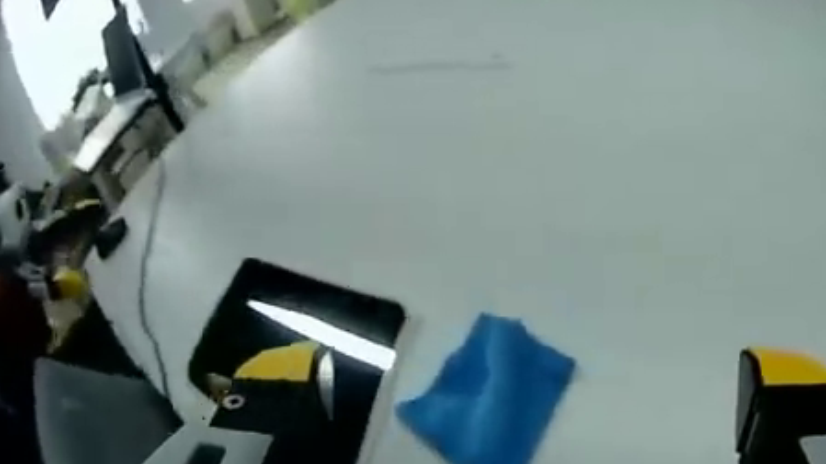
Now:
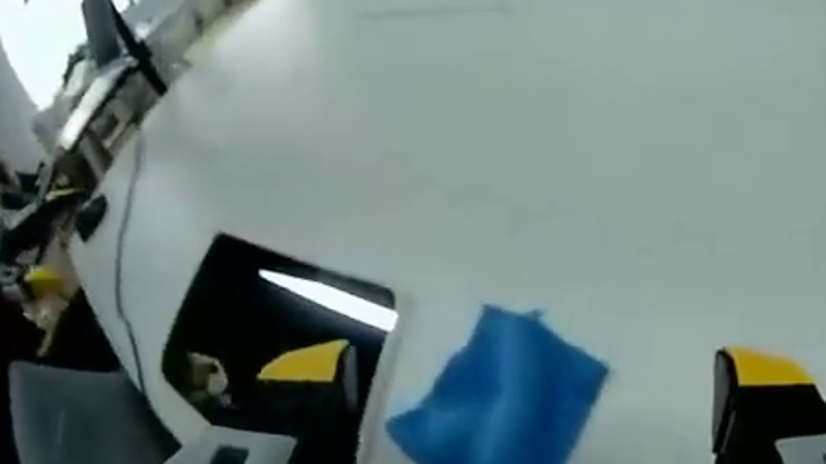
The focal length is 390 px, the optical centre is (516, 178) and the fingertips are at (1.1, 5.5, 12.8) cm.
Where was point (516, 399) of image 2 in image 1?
[501, 390]
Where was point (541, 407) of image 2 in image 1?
[519, 396]
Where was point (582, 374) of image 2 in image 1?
[553, 369]
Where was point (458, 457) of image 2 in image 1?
[455, 437]
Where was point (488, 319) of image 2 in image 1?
[481, 324]
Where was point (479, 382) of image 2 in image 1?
[471, 375]
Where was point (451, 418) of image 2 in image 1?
[450, 404]
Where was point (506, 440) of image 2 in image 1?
[492, 424]
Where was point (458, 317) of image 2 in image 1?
[458, 323]
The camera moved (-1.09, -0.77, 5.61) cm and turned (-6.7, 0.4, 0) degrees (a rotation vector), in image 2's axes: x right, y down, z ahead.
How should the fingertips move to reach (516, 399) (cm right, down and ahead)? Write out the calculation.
Same point in image 1: (501, 390)
Lens distortion: large, but it mostly cancels out here
With the camera's turn undone = (501, 390) rotated by (6.7, -0.4, 0) degrees = (499, 334)
Shift in y = 334 - 399 = -65 px
Pixels from centre = 334 - 178 = 156 px
Depth = (focal length * move down - pixels from centre * move ahead) / shift = (390 * (-0.77) - 156 * 5.61) / (-65) = (-300.3 - 875.16) / (-65) = -1175.46 / (-65) = 18.1 cm
Right of the camera ≈ 0.0 cm
Down from the camera ≈ 11.6 cm
From the fingertips = (right, down, depth) - fingertips = (0.0, 11.6, 18.1) - (1.1, 5.5, 12.8) = (-1.1, 6.1, 5.3) cm
Between the fingers? no
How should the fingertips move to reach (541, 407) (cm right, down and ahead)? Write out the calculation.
Same point in image 1: (519, 396)
Lens distortion: large, but it mostly cancels out here
With the camera's turn undone = (519, 396) rotated by (6.7, -0.4, 0) degrees = (516, 340)
Shift in y = 340 - 407 = -67 px
Pixels from centre = 340 - 178 = 162 px
Depth = (focal length * move down - pixels from centre * move ahead) / shift = (390 * (-0.77) - 162 * 5.61) / (-67) = (-300.3 - 908.82) / (-67) = -1209.12 / (-67) = 18.0 cm
Right of the camera ≈ 1.3 cm
Down from the camera ≈ 12.1 cm
From the fingertips = (right, down, depth) - fingertips = (1.3, 12.1, 18.0) - (1.1, 5.5, 12.8) = (0.2, 6.6, 5.2) cm
Between the fingers? no
